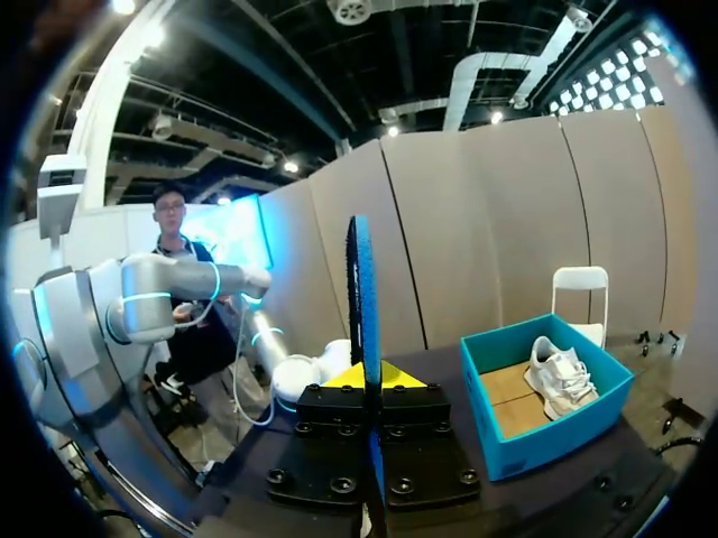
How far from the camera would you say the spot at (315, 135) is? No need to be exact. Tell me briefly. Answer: Approximately 4.7 m.
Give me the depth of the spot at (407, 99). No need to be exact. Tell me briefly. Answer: 3.6 m from the camera.
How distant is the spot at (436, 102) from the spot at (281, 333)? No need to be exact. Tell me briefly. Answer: 4.7 m or so.
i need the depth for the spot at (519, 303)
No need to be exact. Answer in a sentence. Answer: I'd estimate 1.6 m.
